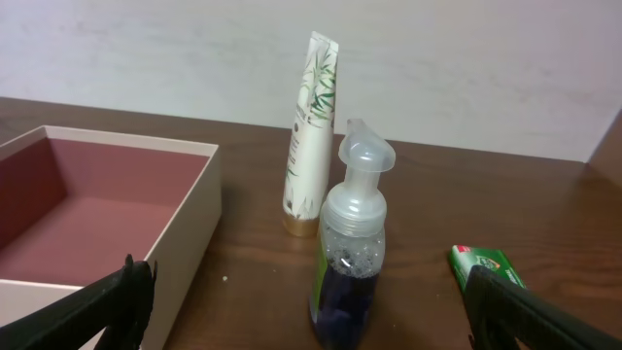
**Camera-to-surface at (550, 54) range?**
54.2 cm

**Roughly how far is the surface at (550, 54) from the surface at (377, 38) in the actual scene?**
30.3 cm

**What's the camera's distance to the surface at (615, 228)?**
44.1 cm

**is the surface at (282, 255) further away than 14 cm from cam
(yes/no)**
yes

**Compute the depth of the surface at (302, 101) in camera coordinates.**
29.7 cm

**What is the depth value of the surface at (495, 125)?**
60.9 cm

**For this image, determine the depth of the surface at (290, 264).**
32.6 cm

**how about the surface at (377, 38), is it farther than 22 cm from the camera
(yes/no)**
yes

